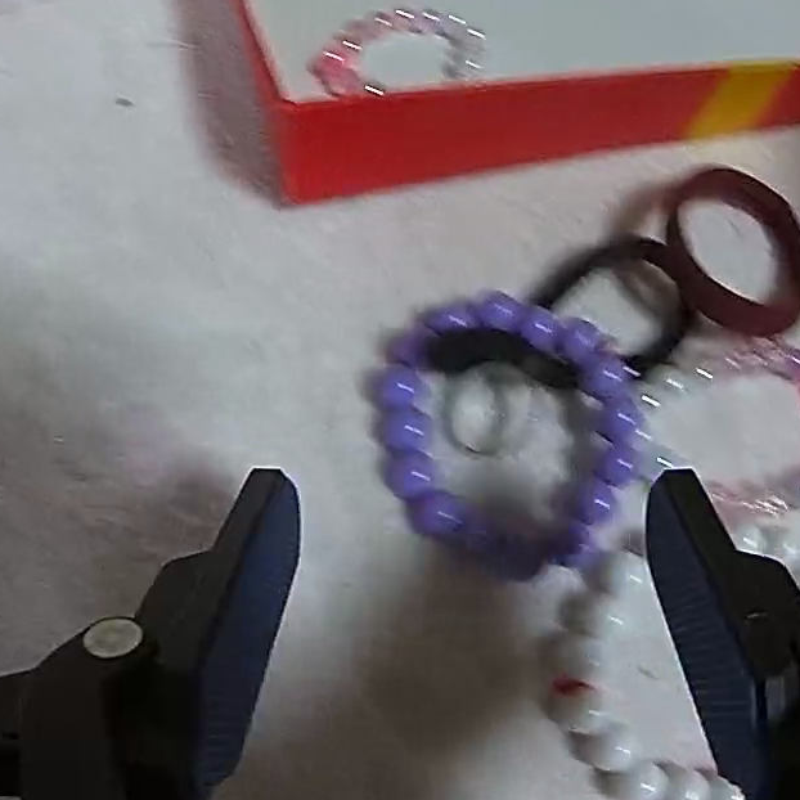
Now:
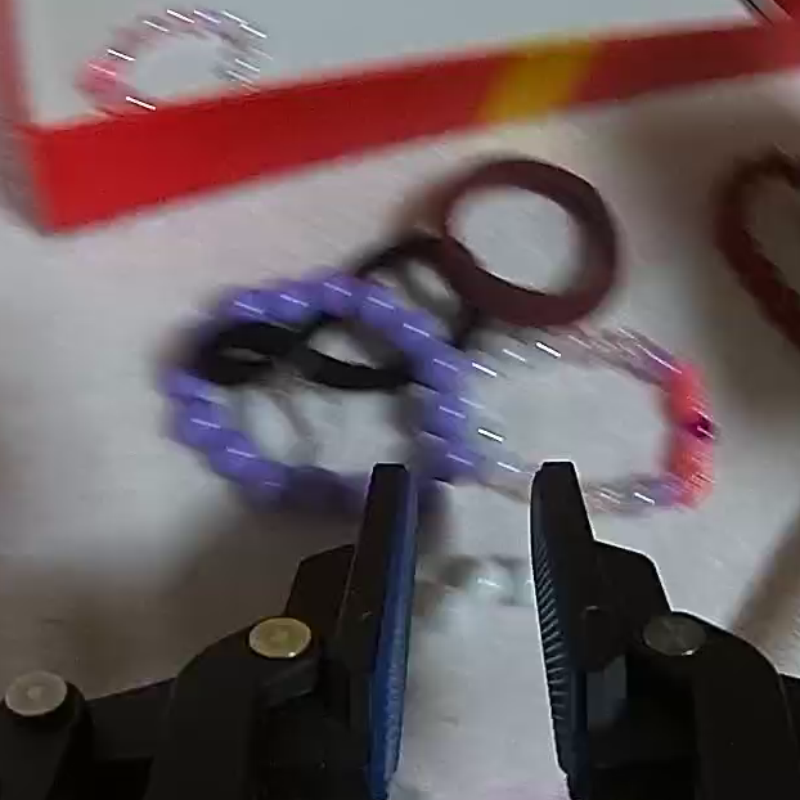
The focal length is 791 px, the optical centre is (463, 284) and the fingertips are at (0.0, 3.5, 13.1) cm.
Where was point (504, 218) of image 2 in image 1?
[715, 227]
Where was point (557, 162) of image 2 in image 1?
[759, 178]
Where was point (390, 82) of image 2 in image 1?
[609, 90]
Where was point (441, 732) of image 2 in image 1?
[640, 684]
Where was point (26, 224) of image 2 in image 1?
[257, 195]
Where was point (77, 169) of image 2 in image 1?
[320, 145]
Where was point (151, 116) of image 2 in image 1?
[393, 101]
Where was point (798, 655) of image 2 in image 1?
out of view
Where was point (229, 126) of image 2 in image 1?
[466, 118]
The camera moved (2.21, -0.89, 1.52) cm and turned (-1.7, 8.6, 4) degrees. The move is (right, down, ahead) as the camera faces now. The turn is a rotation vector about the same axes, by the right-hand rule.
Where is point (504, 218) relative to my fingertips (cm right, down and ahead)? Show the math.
Same point in image 1: (715, 227)
Lens distortion: too large to triangulate
Depth ≈ 19.3 cm
Right of the camera = (x - centre x) × depth / focal length = (504 - 463) × 19.3 / 791 = 1.0 cm
Down from the camera = (y - centre y) × depth / focal length = (218 - 284) × 19.3 / 791 = -1.6 cm
From the fingertips = (right, down, depth) - fingertips = (1.0, -1.6, 19.3) - (0.0, 3.5, 13.1) = (1.0, -5.1, 6.2) cm
Between the fingers? no
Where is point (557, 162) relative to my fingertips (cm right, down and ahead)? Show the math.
Same point in image 1: (759, 178)
Lens distortion: too large to triangulate
Depth ≈ 20.8 cm
Right of the camera = (x - centre x) × depth / focal length = (557 - 463) × 20.8 / 791 = 2.5 cm
Down from the camera = (y - centre y) × depth / focal length = (162 - 284) × 20.8 / 791 = -3.2 cm
From the fingertips = (right, down, depth) - fingertips = (2.5, -3.2, 20.8) - (0.0, 3.5, 13.1) = (2.5, -6.7, 7.7) cm
Between the fingers? no
